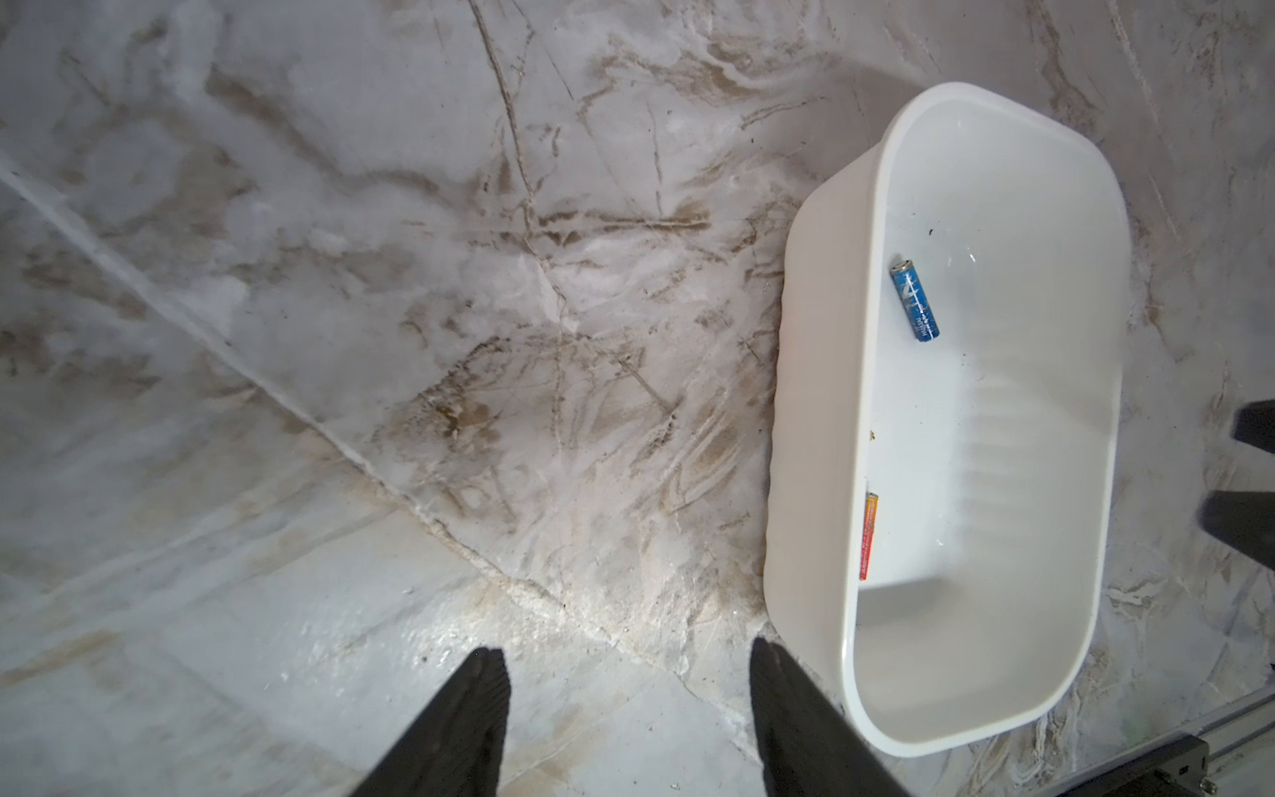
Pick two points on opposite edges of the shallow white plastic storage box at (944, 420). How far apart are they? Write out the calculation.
True size ≈ 16.4 cm
Edges: (775, 407), (1115, 434)
Size in the image = √((1115 − 775)² + (434 − 407)²) = 341 px
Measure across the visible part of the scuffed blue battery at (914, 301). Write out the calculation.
True size ≈ 4.3 cm
Edges: (899, 263), (930, 339)
Size in the image = √((930 − 899)² + (339 − 263)²) = 82 px
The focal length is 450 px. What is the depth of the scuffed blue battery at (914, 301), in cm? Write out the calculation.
Depth = focal length × true size ÷ size in the image = 450 × 4.3 ÷ 82 = 23.6 cm
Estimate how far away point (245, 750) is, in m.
0.153
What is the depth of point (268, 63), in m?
0.147
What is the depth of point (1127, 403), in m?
0.346
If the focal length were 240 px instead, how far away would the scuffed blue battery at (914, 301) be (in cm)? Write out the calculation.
Depth = focal length × true size ÷ size in the image = 240 × 4.3 ÷ 82 = 12.6 cm
